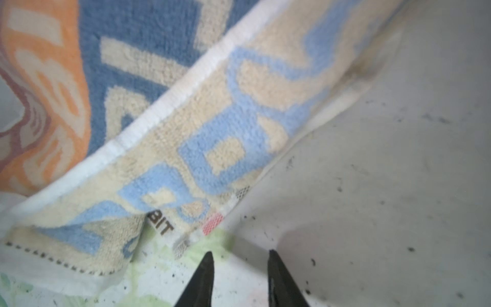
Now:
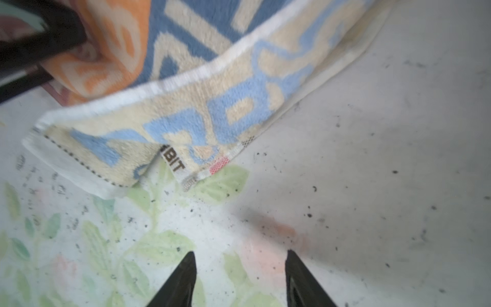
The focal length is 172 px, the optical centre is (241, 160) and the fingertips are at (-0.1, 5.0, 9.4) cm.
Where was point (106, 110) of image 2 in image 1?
[71, 188]
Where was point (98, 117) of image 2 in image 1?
[62, 199]
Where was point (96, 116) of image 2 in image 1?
[60, 199]
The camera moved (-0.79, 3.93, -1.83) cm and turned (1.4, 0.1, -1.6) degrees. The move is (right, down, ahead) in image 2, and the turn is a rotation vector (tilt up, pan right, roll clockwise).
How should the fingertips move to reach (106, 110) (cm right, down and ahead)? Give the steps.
Match in image 1: (71, 188)
Lens distortion: small
Corrected for the turn = (71, 188) rotated by (-1.4, -0.1, 1.6) degrees = (69, 188)
Shift in y = 188 - 110 = 78 px
Pixels from centre = 188 - 160 = 28 px
Depth = (focal length * move down - pixels from centre * move ahead) / shift = (172 * 3.93 - 28 * (-1.83)) / 78 = (675.96 - (-51.24)) / 78 = 727.2 / 78 = 9.3 cm
Right of the camera = (x - centre x) * depth / focal length = (106 - 241) * 9.3 / 172 = -7.3 cm
Down from the camera = (y - centre y) * depth / focal length = (110 - 160) * 9.3 / 172 = -2.7 cm
From the fingertips = (right, down, depth) - fingertips = (-7.3, -2.7, 9.3) - (-0.1, 5.0, 9.4) = (-7.2, -7.7, -0.1) cm
Between the fingers? no
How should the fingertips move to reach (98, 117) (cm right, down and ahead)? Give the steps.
Match in image 1: (62, 199)
Lens distortion: small
Corrected for the turn = (62, 199) rotated by (-1.4, -0.1, 1.6) degrees = (59, 198)
Shift in y = 198 - 117 = 81 px
Pixels from centre = 198 - 160 = 38 px
Depth = (focal length * move down - pixels from centre * move ahead) / shift = (172 * 3.93 - 38 * (-1.83)) / 81 = (675.96 - (-69.54)) / 81 = 745.5 / 81 = 9.2 cm
Right of the camera = (x - centre x) * depth / focal length = (98 - 241) * 9.2 / 172 = -7.6 cm
Down from the camera = (y - centre y) * depth / focal length = (117 - 160) * 9.2 / 172 = -2.3 cm
From the fingertips = (right, down, depth) - fingertips = (-7.6, -2.3, 9.2) - (-0.1, 5.0, 9.4) = (-7.5, -7.3, -0.2) cm
Between the fingers? no
